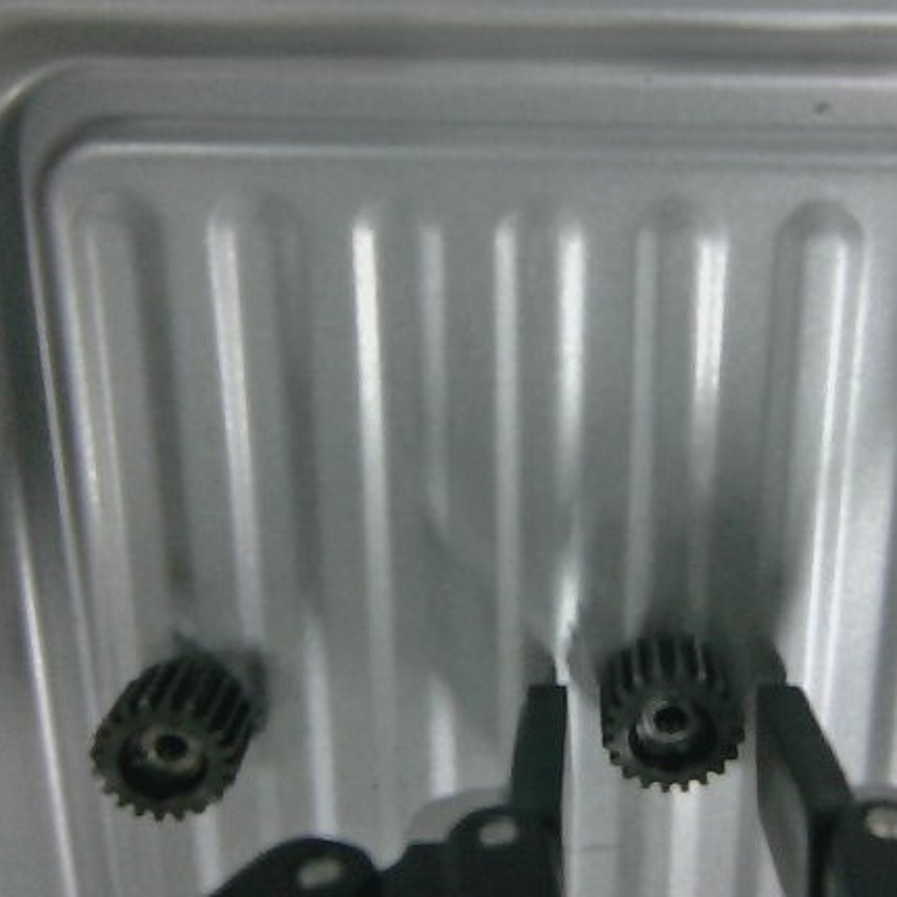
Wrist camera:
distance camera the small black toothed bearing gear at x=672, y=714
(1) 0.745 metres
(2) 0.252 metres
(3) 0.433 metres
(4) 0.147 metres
4
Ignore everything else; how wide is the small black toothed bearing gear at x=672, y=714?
0.021 metres.
